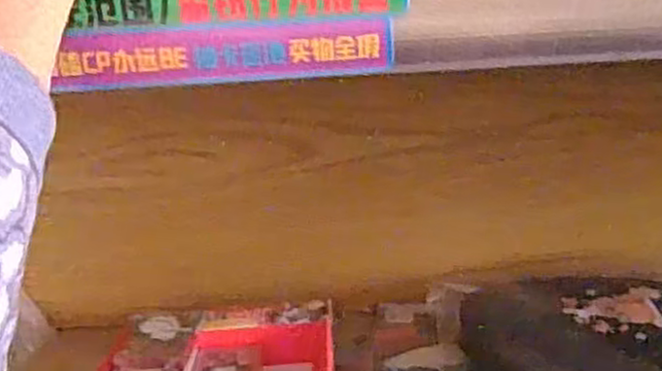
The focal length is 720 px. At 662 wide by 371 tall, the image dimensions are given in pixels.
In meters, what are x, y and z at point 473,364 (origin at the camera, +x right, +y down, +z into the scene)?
(0.128, 0.160, 0.626)

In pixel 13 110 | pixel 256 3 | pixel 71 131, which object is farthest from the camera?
pixel 71 131

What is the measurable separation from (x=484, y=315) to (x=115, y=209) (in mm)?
411

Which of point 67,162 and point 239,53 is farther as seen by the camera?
point 67,162

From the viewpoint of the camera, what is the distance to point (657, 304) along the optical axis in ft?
2.11

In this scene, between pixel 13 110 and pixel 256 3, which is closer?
pixel 13 110

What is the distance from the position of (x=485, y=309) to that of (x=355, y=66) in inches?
14.70

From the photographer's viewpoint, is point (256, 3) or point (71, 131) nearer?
point (256, 3)

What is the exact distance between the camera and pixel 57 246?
784 millimetres

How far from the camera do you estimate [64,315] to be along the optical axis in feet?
2.65

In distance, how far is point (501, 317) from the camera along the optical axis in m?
0.67

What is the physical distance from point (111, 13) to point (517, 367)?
0.42 metres

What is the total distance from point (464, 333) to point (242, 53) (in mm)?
380

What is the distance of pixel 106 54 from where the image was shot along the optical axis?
403 millimetres

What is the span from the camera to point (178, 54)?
1.316ft

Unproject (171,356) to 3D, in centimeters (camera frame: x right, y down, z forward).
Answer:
(-13.8, 15.1, 64.0)

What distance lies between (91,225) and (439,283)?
375mm

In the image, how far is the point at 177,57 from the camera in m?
0.40

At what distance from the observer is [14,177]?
28.4cm

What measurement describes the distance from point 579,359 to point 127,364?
1.284 ft

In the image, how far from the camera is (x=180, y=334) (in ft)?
2.19

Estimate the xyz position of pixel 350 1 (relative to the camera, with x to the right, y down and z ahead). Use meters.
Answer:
(0.011, -0.096, 0.388)

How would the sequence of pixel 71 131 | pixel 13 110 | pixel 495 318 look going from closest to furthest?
1. pixel 13 110
2. pixel 495 318
3. pixel 71 131
